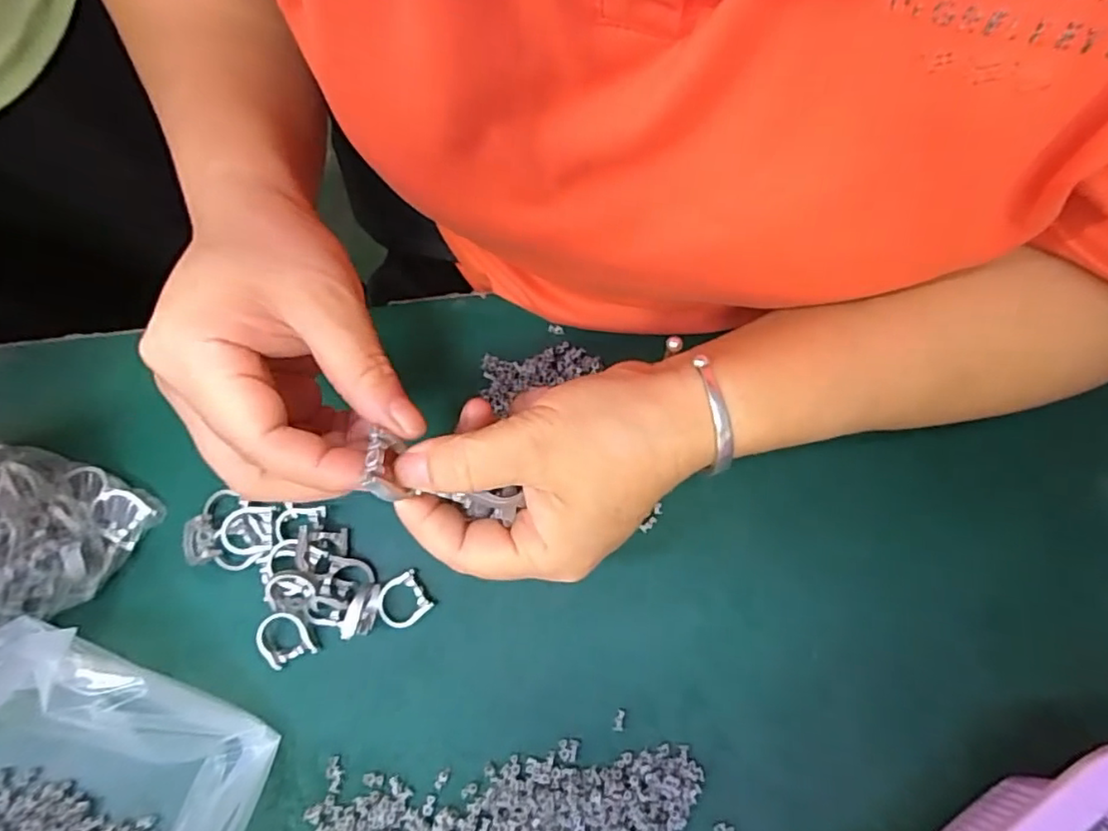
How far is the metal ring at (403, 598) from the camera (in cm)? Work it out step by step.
Endpoints: (377, 617), (426, 588)
True size ≈ 2.7 cm
Size in the image = √((426 − 377)² + (617 − 588)²) = 57 px
Focal length ≈ 590 px
Depth = focal length × true size ÷ size in the image = 590 × 2.7 ÷ 57 = 27.9 cm
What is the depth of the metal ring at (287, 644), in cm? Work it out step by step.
Endpoints: (258, 651), (308, 627)
True size ≈ 2.6 cm
Size in the image = √((308 − 258)² + (651 − 627)²) = 55 px
Depth = focal length × true size ÷ size in the image = 590 × 2.6 ÷ 55 = 27.9 cm
